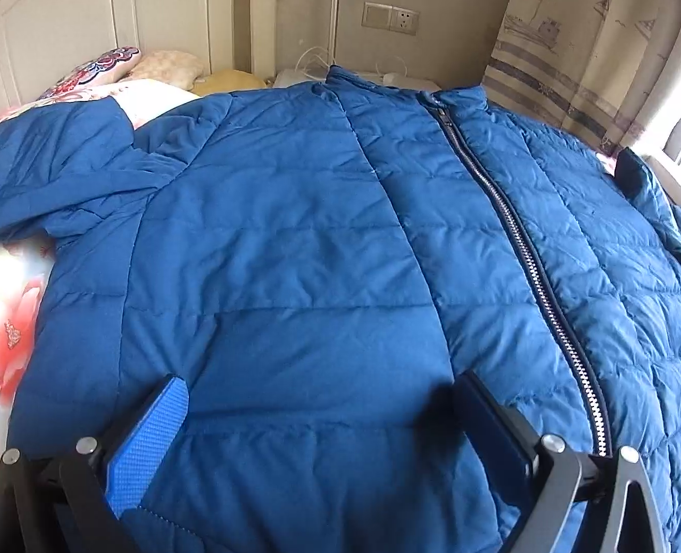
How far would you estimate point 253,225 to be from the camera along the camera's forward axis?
0.15 metres

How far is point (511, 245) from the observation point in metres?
0.16

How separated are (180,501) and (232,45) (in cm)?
105.4

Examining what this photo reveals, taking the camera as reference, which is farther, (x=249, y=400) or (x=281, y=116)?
(x=281, y=116)

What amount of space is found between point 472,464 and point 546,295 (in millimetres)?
100

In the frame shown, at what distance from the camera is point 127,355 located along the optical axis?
99mm

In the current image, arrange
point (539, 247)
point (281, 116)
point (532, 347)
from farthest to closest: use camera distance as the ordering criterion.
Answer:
point (281, 116), point (539, 247), point (532, 347)

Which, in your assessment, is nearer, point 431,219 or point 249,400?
point 249,400

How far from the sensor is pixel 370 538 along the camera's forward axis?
0.227 ft

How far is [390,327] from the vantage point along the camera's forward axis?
12.0 cm

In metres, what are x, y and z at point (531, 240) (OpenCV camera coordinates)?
(0.116, -0.022, 0.167)

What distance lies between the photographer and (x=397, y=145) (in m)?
0.21

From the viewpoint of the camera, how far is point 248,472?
0.08m

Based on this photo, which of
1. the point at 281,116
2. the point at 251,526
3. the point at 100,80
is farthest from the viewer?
the point at 100,80

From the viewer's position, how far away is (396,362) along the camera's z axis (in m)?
0.11

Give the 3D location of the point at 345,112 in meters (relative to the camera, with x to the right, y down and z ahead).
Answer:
(0.006, -0.134, 0.237)

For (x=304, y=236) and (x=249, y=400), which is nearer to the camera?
(x=249, y=400)

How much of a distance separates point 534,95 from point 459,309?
822mm

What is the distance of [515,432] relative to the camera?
7.0 cm

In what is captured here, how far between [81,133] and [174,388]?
193 millimetres

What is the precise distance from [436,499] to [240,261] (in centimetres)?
12.0

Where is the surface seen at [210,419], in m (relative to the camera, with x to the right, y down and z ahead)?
(-0.042, 0.046, 0.090)

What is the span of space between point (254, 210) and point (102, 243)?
0.270 ft
